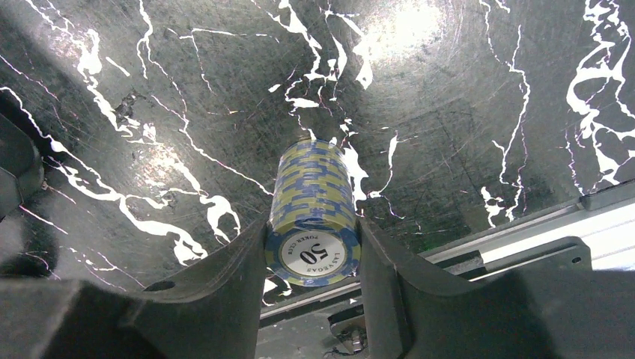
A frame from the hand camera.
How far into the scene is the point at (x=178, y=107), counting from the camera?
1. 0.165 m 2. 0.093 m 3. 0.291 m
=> 1.
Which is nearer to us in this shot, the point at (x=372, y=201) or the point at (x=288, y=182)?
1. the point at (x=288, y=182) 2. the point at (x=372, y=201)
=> 1.
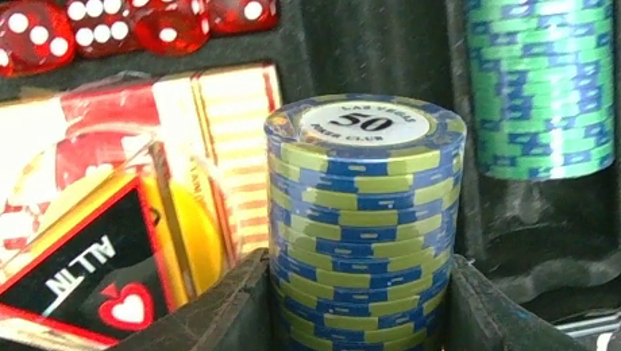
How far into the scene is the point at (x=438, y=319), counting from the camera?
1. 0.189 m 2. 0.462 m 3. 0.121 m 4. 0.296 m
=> 3.
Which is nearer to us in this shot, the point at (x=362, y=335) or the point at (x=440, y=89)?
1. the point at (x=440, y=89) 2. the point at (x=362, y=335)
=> 2.
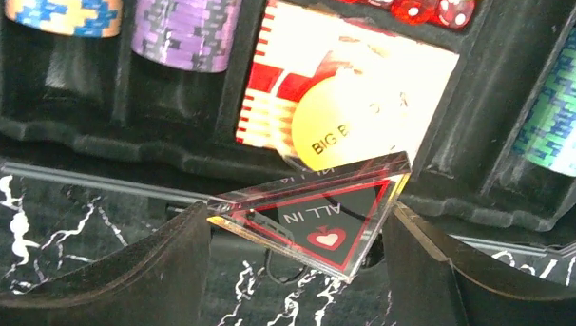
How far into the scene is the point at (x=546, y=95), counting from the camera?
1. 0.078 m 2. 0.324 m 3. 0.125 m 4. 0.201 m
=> 4.
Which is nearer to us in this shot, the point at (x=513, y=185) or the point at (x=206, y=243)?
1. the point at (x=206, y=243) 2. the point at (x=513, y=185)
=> 1.
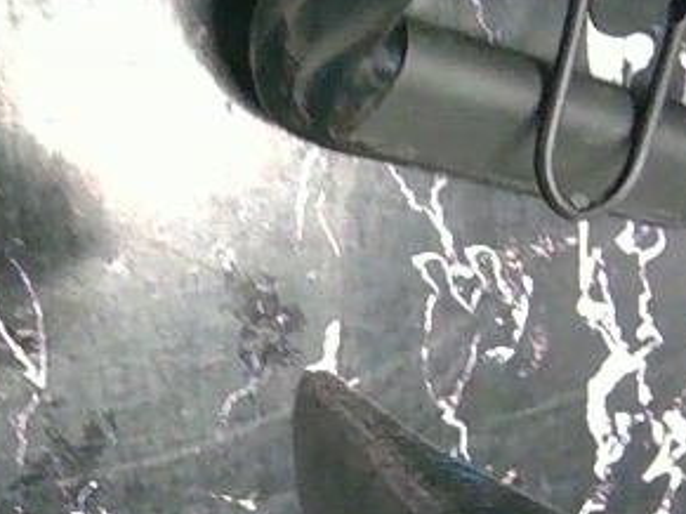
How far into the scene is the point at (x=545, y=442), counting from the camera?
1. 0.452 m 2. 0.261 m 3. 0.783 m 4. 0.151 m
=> 2.
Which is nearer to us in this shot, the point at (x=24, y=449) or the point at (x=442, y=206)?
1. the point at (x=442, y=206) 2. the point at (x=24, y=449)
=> 2.
